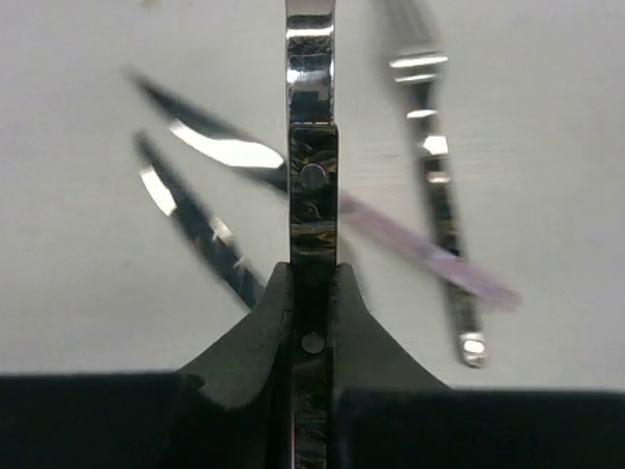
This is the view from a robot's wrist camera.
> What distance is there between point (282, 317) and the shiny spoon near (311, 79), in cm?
Approx. 5.5 centimetres
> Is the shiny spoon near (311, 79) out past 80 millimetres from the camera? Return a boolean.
True
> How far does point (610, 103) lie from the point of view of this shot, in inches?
Approx. 12.1 inches
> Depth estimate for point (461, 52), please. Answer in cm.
Approx. 29.6 centimetres
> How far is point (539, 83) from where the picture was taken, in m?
Approx. 0.302 metres
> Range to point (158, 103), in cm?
Approx. 27.4 centimetres
